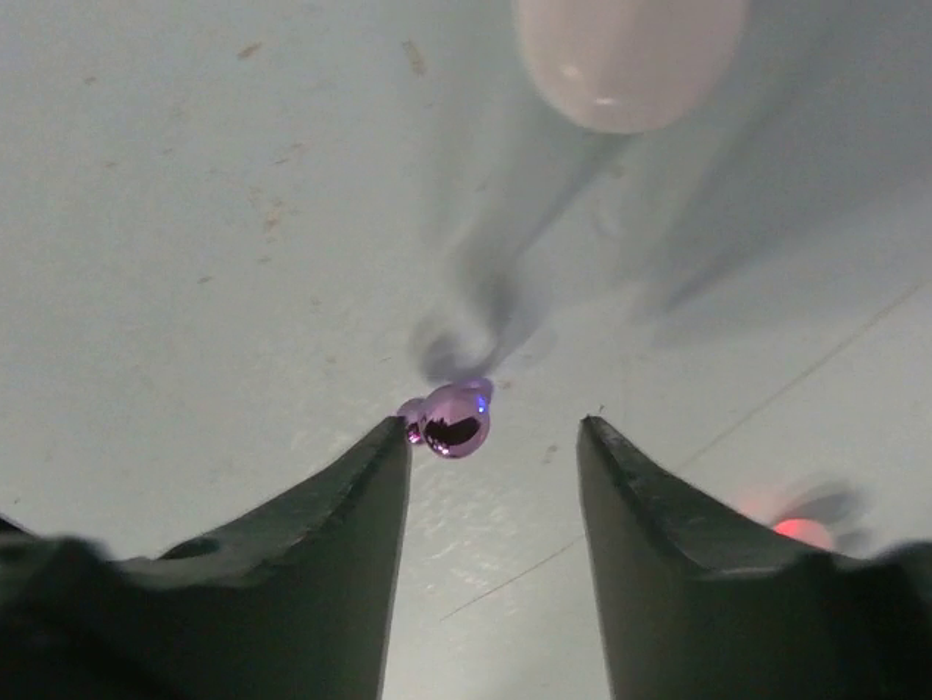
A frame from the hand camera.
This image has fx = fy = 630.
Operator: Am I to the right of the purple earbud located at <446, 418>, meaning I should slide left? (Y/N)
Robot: Y.
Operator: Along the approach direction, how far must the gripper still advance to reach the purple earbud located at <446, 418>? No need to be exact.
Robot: That'd be 1 cm.
